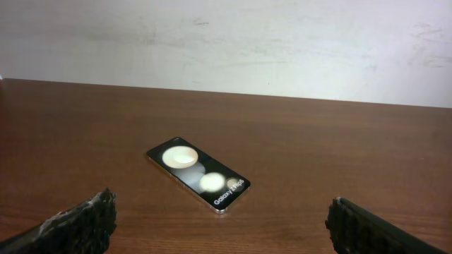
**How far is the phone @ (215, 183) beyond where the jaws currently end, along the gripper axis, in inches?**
7.5

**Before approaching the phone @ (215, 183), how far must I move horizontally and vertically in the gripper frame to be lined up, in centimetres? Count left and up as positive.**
(1.5, -14.6)

